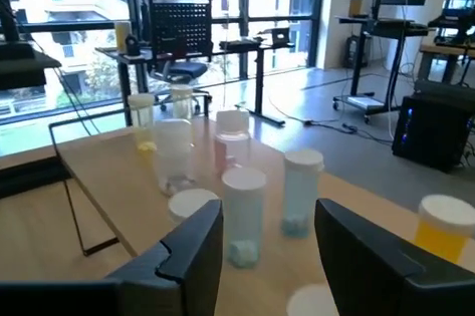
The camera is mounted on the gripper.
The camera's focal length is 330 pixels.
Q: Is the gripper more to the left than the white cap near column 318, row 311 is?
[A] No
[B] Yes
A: [B]
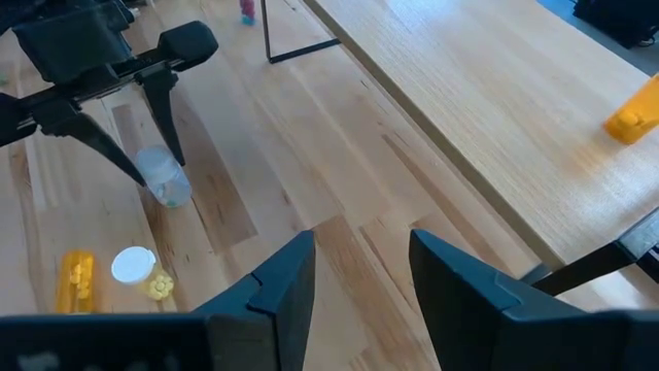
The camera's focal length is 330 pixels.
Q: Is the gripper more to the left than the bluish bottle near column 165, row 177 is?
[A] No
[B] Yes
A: [A]
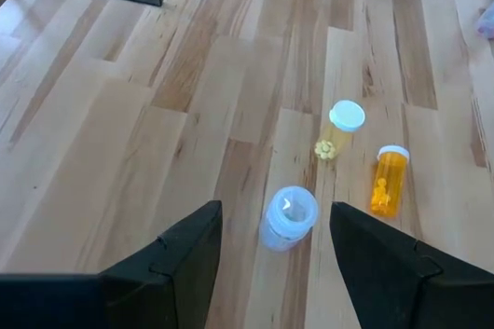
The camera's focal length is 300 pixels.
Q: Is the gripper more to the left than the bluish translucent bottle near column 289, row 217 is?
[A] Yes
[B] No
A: [A]
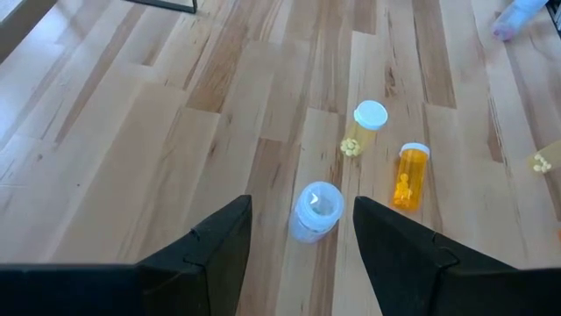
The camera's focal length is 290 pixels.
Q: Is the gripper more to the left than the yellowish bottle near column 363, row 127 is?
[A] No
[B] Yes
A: [B]
